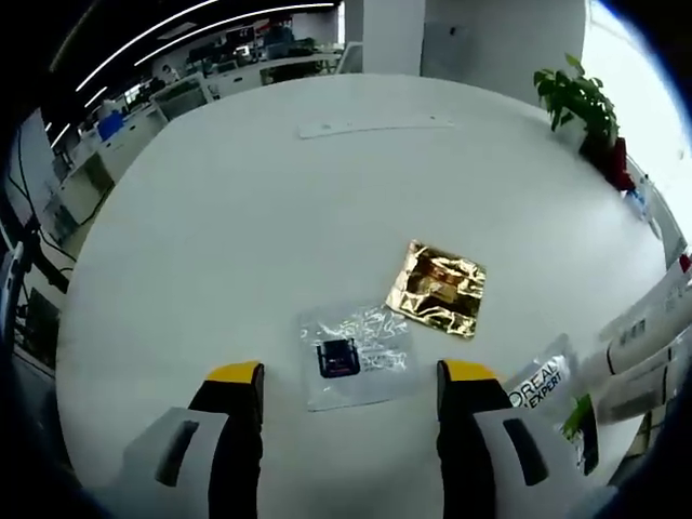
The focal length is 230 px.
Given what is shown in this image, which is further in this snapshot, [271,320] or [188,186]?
[188,186]

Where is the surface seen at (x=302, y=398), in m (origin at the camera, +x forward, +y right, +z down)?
(0.108, -0.027, 0.077)

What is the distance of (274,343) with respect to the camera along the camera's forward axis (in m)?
0.126

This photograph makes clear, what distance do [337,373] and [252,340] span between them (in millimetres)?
57

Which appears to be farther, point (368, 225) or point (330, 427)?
point (368, 225)

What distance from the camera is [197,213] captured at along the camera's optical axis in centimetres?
19.7

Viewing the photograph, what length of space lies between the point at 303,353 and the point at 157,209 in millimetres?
264

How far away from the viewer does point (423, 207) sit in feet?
0.639

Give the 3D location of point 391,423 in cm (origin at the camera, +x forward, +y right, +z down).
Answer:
(9.9, 2.2, 8.9)

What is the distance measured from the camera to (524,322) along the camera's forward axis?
12.8 centimetres

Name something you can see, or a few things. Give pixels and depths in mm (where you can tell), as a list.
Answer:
- potted plant [579, 103]
- table [217, 215]: 193 mm
- gold foil sachet [438, 289]: 146 mm
- thin white strip [373, 127]: 302 mm
- clear sachet [351, 351]

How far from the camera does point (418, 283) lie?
0.149m

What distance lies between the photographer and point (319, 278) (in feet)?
0.503

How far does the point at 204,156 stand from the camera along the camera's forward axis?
0.909 ft

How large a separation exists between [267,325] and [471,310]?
0.134 metres

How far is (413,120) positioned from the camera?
1.073ft

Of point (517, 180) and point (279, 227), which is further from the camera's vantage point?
point (517, 180)

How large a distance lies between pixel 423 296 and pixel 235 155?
0.967 feet
